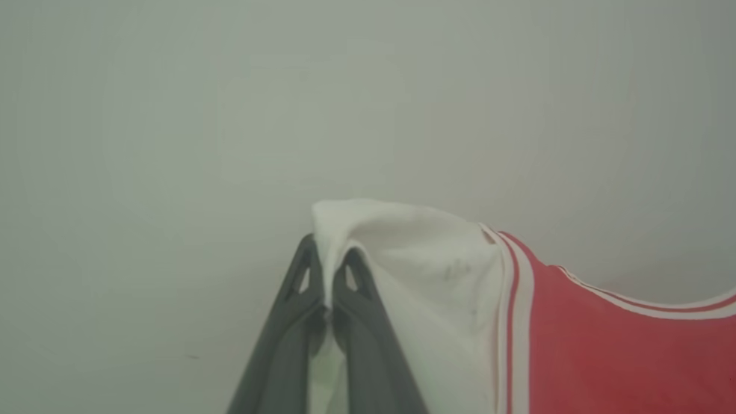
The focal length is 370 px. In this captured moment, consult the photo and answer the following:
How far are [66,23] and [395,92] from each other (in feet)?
0.749

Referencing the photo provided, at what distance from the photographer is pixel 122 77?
0.231m

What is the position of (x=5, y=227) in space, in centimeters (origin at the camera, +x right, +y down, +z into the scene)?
(-27.0, 1.5, 24.6)

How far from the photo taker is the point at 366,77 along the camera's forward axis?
0.281 m

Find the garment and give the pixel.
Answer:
[654, 393]

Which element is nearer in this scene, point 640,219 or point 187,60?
point 187,60

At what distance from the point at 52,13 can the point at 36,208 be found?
0.136m

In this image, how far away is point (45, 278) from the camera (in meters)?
0.260

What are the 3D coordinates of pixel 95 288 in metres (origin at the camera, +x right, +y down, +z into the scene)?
(-0.214, 0.064, 0.268)

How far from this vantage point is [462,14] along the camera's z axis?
11.93 inches

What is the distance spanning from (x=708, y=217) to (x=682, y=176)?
0.143 feet

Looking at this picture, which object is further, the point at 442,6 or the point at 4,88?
the point at 442,6

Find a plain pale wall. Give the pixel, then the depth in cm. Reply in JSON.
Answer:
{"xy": [167, 107], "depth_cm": 24.0}

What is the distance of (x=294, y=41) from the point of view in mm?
263

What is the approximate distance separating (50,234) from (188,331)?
5.00 inches

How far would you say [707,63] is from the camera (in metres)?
0.366

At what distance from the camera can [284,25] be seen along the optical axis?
10.22 inches

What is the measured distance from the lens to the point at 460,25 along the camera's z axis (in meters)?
0.304
